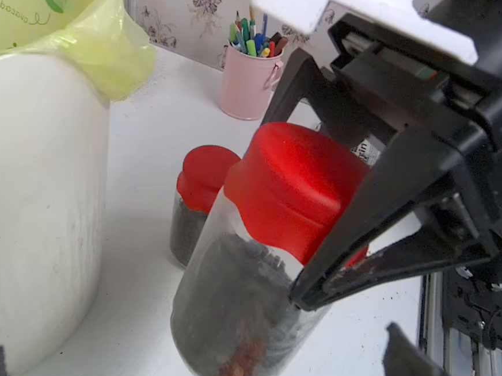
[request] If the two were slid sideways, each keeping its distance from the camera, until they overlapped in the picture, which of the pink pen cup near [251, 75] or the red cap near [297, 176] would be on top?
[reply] the red cap
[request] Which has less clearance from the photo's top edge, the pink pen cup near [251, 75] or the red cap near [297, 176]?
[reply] the pink pen cup
